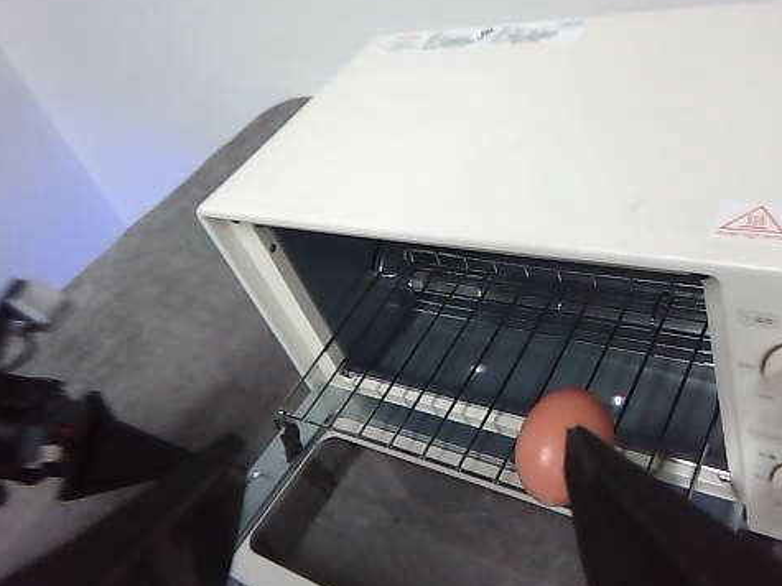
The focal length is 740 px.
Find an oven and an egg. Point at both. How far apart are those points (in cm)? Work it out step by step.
Oven: pixel (651, 211), depth ≈ 29.5 cm
Egg: pixel (567, 409), depth ≈ 37.1 cm
Difference in the image plane ≈ 9.4 cm
Depth difference = 37.1 - 29.5 = 7.6 cm
Distance = √(difference in the image plane² + depth difference²) = √(9.4² + 7.6²) = 12.1 cm
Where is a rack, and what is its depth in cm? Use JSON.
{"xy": [450, 343], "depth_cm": 54.3}
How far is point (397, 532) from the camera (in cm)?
46.4
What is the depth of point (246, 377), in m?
0.62
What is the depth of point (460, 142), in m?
0.39
